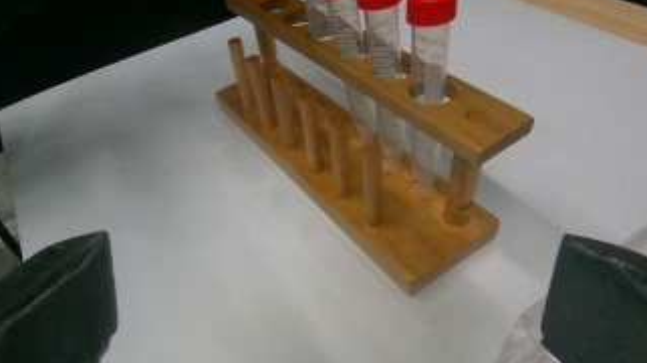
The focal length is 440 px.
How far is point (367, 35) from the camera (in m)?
0.222
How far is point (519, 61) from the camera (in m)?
0.367
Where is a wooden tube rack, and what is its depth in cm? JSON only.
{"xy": [416, 230], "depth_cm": 25.2}
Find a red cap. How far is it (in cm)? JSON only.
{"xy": [430, 3], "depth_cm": 18.4}
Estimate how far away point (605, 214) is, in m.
0.258
